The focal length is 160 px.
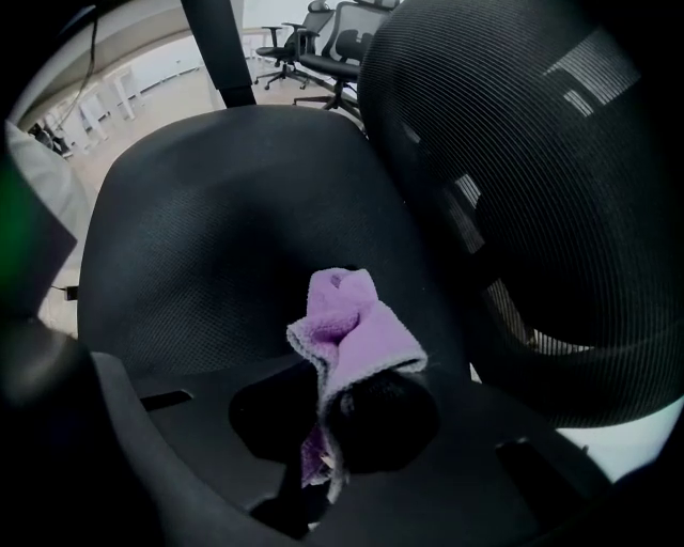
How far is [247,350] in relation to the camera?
0.09 meters

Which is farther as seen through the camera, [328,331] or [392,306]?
[392,306]

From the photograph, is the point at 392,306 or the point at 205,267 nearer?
the point at 205,267

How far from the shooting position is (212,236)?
0.352 feet

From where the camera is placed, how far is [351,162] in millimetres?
180

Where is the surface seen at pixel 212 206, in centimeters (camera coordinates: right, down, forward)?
(-11.2, -5.5, 11.2)

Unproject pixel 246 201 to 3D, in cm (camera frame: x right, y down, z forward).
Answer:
(-8.3, -6.1, 12.3)

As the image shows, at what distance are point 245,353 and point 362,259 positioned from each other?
117 mm

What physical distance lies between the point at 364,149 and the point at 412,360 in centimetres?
25.5

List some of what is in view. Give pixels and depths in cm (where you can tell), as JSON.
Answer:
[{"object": "black mesh chair seat", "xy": [224, 235]}, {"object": "crumpled purple cloth", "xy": [353, 321], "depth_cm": 9.9}]

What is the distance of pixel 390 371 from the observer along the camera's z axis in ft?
0.23

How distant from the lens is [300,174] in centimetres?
15.0

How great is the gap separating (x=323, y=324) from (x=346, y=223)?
97 millimetres

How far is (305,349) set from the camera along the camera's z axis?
8.2 centimetres

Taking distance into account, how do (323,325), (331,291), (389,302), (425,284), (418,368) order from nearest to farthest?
1. (418,368)
2. (323,325)
3. (331,291)
4. (389,302)
5. (425,284)

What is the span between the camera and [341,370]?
0.259ft

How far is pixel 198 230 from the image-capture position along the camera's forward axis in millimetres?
105

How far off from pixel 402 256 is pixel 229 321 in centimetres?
16.0
